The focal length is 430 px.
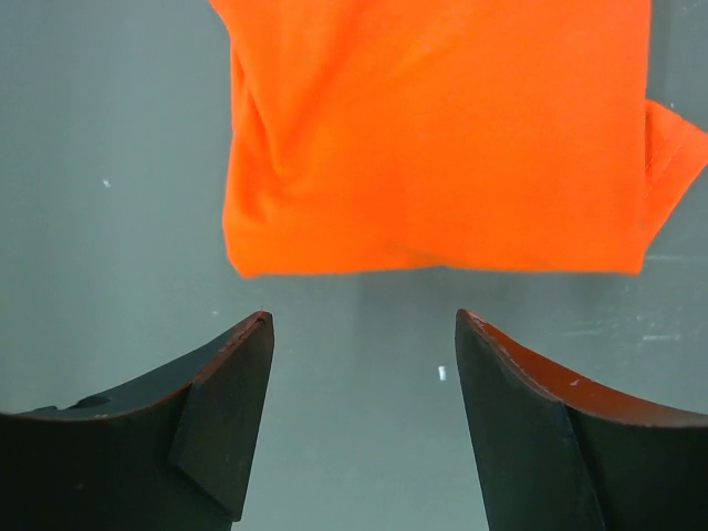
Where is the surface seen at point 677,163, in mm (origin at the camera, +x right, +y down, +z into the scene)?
(137, -44, 184)

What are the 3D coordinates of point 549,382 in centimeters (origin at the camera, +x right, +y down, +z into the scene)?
(3.8, 2.3, 8.5)

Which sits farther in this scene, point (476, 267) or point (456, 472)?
point (456, 472)

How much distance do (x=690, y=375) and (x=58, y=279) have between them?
0.39 m

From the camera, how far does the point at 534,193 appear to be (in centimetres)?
18.4

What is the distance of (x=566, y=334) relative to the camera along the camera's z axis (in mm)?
214

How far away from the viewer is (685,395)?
0.20 m

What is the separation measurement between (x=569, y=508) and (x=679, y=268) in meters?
0.18

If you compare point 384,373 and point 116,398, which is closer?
point 116,398

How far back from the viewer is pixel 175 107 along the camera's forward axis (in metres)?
0.27

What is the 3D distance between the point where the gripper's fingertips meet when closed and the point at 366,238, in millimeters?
58

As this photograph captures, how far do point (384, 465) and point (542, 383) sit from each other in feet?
0.60

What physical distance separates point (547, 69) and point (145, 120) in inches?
9.52

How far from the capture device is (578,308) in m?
0.21

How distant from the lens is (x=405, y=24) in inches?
7.59

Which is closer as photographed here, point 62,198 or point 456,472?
point 456,472

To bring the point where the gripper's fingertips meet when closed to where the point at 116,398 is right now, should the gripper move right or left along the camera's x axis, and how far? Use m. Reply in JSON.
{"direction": "left", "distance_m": 0.044}

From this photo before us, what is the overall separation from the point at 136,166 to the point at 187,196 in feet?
0.15

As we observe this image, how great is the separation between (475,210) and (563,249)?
0.04 meters

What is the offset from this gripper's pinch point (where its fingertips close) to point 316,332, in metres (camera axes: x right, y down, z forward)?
(-0.026, 0.019, 0.102)

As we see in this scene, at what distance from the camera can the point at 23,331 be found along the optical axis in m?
0.32

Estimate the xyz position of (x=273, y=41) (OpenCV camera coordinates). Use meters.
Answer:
(-0.039, -0.103, 0.196)

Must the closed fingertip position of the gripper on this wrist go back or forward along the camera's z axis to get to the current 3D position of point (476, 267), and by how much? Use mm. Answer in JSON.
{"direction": "forward", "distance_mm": 48}

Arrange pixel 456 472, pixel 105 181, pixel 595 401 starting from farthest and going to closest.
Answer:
pixel 105 181 → pixel 456 472 → pixel 595 401

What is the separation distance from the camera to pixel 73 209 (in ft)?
0.98

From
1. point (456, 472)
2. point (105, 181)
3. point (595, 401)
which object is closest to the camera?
point (595, 401)

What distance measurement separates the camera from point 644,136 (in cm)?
18.0
